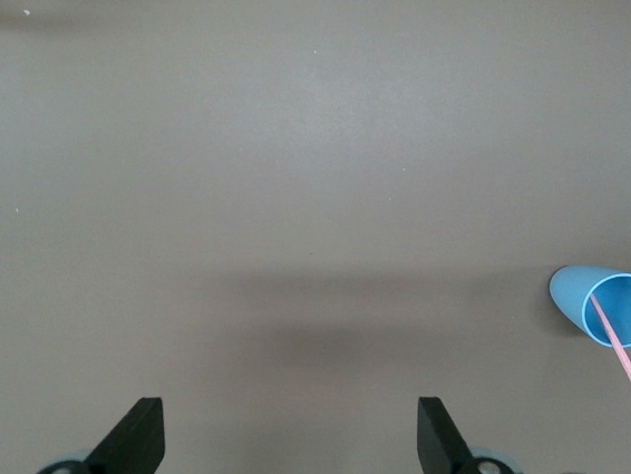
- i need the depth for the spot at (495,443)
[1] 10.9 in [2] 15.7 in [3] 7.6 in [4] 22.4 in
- 4
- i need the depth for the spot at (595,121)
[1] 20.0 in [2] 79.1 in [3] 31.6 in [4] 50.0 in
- 1
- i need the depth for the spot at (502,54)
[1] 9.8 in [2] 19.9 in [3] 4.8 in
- 2
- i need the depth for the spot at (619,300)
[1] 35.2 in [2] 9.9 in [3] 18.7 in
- 3
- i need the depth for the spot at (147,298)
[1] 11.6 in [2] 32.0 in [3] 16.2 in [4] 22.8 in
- 4
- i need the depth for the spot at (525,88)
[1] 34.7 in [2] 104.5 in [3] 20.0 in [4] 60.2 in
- 3
